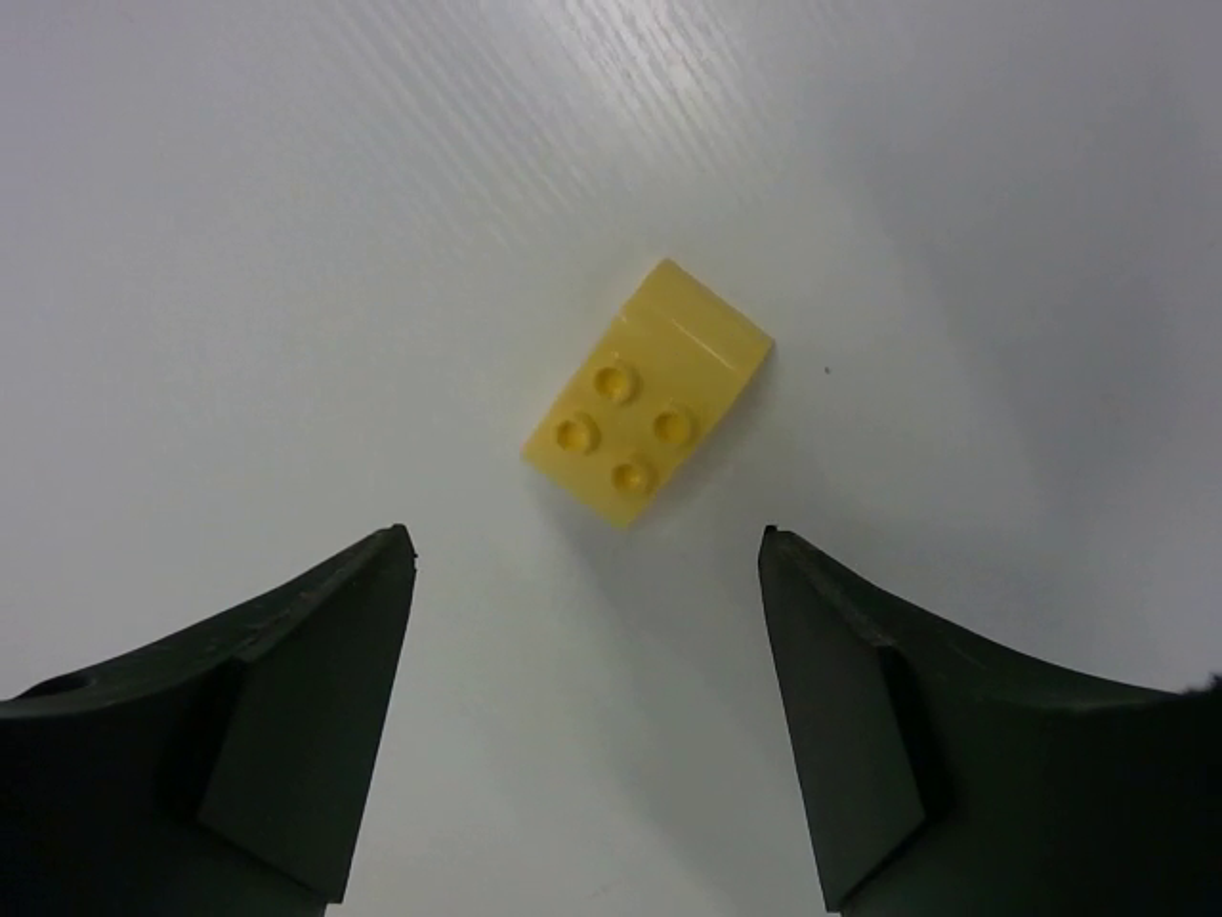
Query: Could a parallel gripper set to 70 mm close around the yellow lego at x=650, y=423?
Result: yes
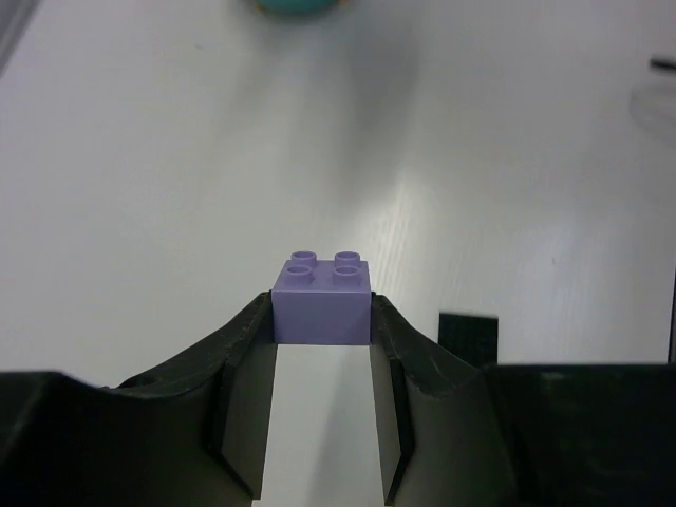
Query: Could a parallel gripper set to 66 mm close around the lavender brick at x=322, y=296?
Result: yes
